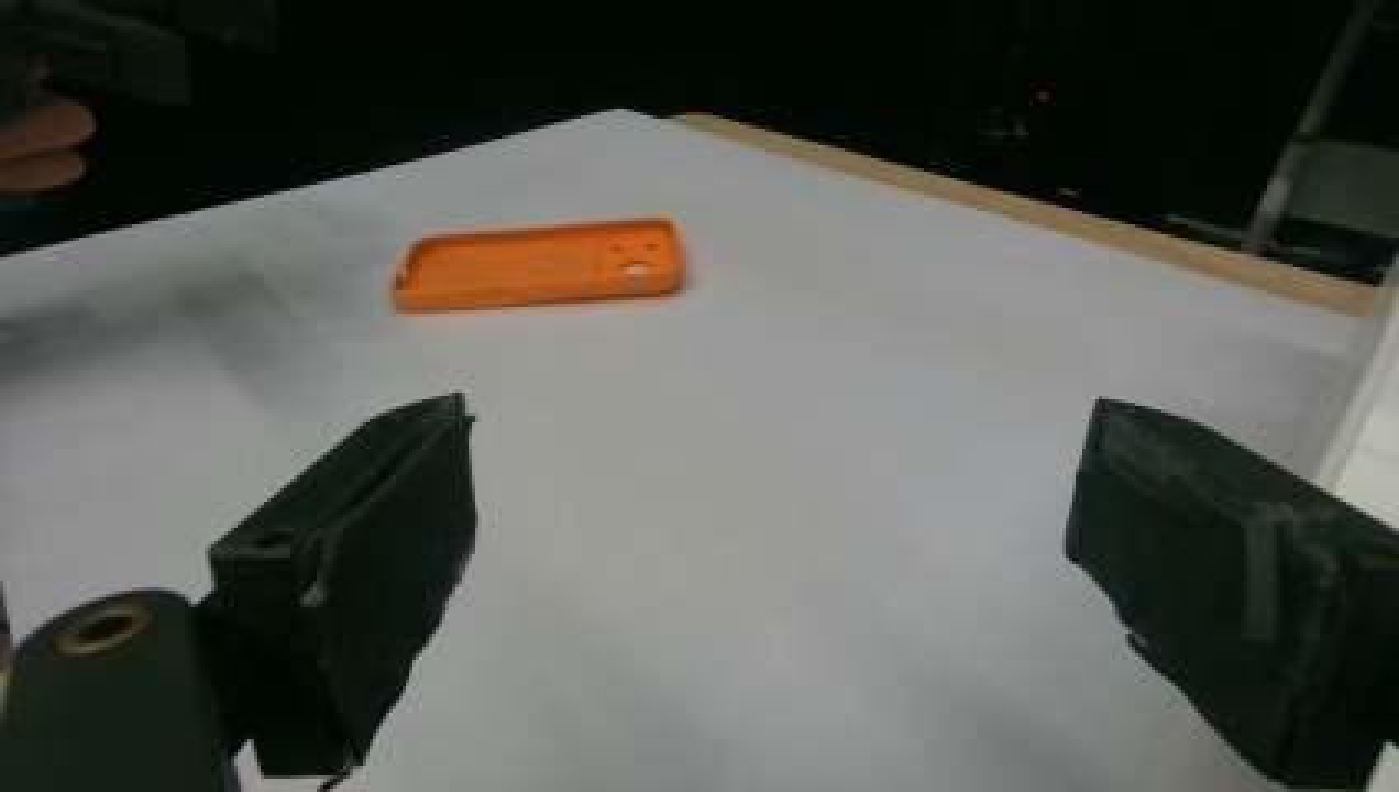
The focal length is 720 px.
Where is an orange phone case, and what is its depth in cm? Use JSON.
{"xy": [588, 259], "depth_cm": 40.8}
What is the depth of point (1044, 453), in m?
0.270
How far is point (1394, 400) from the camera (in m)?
0.139
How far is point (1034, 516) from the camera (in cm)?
24.3
